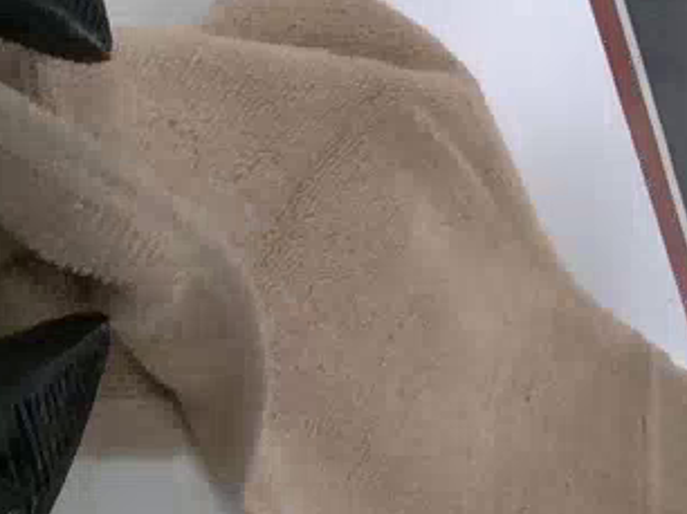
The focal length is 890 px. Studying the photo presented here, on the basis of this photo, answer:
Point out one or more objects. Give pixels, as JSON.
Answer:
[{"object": "towel", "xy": [405, 288]}]

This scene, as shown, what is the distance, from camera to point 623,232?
0.56 metres

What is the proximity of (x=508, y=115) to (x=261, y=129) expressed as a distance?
8.09 inches

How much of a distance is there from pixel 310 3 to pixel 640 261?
14.32 inches

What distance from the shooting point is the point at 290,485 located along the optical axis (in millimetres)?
297

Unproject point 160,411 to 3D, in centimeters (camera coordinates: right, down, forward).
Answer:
(-5.3, 4.5, 27.1)

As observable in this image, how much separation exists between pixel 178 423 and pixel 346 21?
14.3 centimetres

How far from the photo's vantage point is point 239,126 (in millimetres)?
271

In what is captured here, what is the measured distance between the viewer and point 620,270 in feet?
1.81

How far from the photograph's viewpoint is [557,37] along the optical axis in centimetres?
49.9

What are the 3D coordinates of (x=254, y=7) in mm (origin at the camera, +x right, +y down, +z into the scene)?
(-30, -84, 295)

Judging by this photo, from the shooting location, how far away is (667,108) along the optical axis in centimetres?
337.9

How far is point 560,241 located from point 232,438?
0.26m

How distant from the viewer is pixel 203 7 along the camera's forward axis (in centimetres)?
28.5

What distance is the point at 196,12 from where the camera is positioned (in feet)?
0.93
